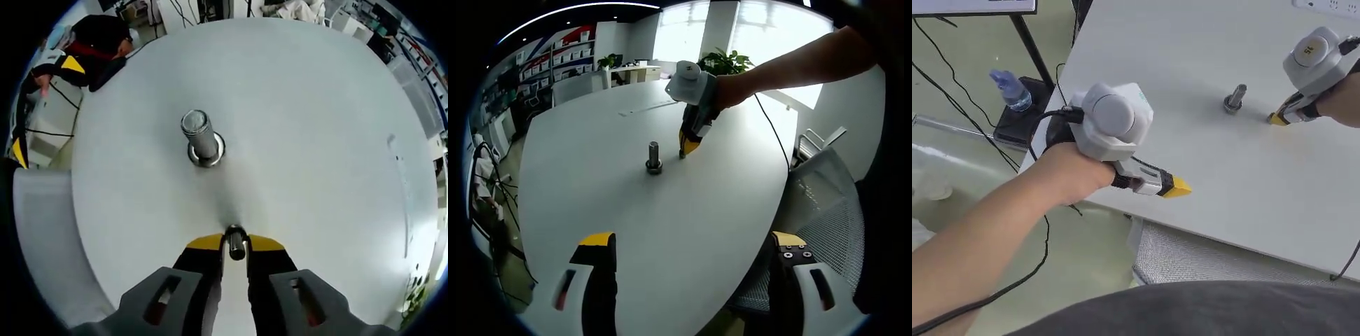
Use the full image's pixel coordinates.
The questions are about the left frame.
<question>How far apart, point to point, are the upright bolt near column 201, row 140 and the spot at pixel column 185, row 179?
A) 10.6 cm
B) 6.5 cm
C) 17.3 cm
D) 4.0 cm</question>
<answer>B) 6.5 cm</answer>
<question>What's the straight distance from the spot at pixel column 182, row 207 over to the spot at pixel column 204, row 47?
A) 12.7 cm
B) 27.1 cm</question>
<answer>B) 27.1 cm</answer>
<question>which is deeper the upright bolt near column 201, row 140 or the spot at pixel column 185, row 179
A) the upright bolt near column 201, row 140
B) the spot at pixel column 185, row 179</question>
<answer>B) the spot at pixel column 185, row 179</answer>
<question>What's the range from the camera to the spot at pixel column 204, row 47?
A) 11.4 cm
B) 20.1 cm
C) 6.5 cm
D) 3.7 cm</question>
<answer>B) 20.1 cm</answer>
